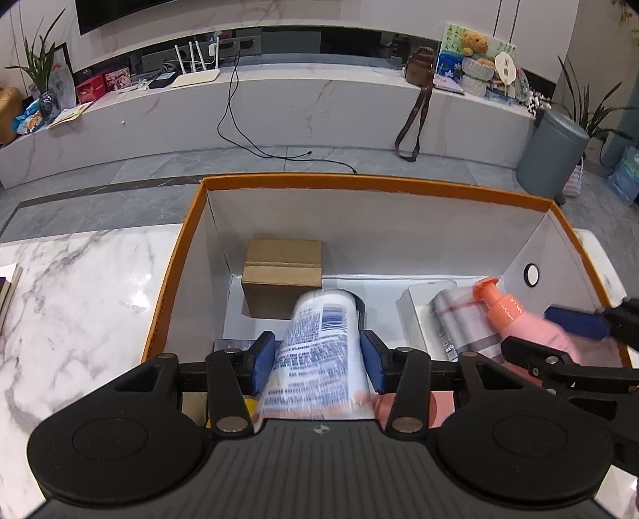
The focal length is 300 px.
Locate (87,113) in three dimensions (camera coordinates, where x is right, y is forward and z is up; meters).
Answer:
(-1.031, 0.885, 0.681)

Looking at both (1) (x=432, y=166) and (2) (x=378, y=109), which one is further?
(1) (x=432, y=166)

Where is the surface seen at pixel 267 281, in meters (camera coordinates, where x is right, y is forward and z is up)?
(-0.036, 0.205, -0.010)

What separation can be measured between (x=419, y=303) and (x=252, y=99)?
3.439 ft

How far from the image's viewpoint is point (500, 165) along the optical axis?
3.893ft

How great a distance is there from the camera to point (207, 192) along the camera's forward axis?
0.631 feet

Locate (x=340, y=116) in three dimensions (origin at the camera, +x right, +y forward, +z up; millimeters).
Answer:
(81, 1051, 581)

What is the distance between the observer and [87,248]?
0.292 metres

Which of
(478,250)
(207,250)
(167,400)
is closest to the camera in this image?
(167,400)

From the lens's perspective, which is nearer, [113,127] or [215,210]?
[215,210]

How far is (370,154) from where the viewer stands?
114.2 cm

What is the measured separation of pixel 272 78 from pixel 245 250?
95.6cm

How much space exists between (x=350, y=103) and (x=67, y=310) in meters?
1.090

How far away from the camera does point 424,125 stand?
106.6 cm

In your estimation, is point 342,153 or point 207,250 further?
point 342,153

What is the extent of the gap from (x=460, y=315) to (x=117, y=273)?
335 millimetres

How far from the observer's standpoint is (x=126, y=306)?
25.0cm

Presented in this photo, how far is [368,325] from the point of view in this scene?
9.78 inches

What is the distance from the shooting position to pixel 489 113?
985 millimetres

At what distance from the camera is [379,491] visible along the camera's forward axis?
41mm

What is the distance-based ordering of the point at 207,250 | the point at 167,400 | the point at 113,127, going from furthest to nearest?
the point at 113,127, the point at 207,250, the point at 167,400

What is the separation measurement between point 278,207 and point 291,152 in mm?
1008

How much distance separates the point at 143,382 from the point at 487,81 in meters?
1.435
